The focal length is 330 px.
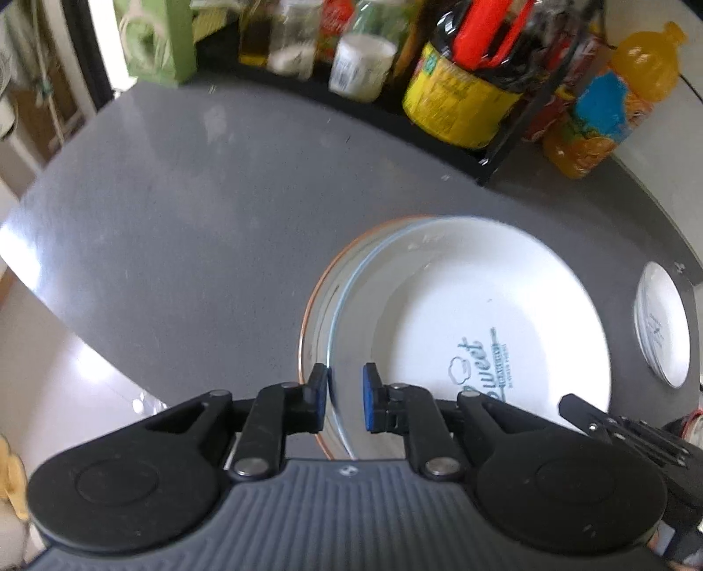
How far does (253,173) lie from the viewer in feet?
0.823

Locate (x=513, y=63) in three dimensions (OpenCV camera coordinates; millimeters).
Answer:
(136, -188, 192)

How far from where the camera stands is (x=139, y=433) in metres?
0.061

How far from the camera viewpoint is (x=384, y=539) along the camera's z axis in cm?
4.1

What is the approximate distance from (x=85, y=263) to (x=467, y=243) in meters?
0.283

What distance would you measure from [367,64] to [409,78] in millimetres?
53

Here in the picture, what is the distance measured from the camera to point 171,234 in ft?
0.720

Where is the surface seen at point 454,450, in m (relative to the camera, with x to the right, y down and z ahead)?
(0.024, 0.035, 0.065)

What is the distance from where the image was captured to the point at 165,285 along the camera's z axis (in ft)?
0.677

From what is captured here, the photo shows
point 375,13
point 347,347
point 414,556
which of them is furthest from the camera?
point 375,13

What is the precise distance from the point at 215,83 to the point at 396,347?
0.328 meters

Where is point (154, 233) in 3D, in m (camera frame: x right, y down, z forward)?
(-0.146, -0.046, 0.217)

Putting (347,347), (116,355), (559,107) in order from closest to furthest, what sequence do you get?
(347,347), (116,355), (559,107)

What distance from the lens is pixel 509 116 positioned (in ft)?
0.847

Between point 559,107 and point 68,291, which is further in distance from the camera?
point 559,107

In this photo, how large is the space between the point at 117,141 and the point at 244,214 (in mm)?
172

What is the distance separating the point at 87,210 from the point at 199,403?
24.3cm

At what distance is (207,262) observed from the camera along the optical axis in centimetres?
21.8

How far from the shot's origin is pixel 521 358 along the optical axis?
20.1 cm

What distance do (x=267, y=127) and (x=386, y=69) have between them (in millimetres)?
129

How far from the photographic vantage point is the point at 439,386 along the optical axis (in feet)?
0.604

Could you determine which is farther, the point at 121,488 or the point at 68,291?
the point at 68,291

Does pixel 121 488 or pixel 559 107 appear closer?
pixel 121 488
